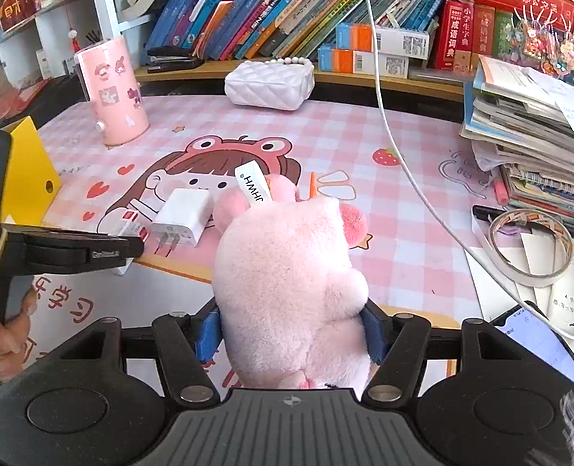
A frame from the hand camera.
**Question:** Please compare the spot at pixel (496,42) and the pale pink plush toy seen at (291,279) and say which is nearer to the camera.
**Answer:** Of the spot at pixel (496,42) and the pale pink plush toy seen at (291,279), the lower depth value goes to the pale pink plush toy seen at (291,279).

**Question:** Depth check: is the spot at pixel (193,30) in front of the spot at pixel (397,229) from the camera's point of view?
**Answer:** No.

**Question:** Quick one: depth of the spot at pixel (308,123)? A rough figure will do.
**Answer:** Measured from the camera, the spot at pixel (308,123) is 42 cm away.

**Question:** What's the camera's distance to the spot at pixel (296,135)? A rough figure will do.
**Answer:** Seen from the camera, the spot at pixel (296,135) lies at a depth of 40 cm.

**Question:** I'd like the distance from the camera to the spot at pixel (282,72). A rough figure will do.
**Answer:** From the lens, the spot at pixel (282,72) is about 42 cm away.

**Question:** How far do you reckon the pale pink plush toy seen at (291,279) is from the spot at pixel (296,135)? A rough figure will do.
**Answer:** Measured in 3D, the distance from the pale pink plush toy seen at (291,279) to the spot at pixel (296,135) is 32 cm.

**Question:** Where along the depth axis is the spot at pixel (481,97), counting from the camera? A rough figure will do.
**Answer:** The spot at pixel (481,97) is at a depth of 25 cm.

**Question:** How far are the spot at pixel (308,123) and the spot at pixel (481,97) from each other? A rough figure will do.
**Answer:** From the spot at pixel (308,123) to the spot at pixel (481,97) it is 23 cm.

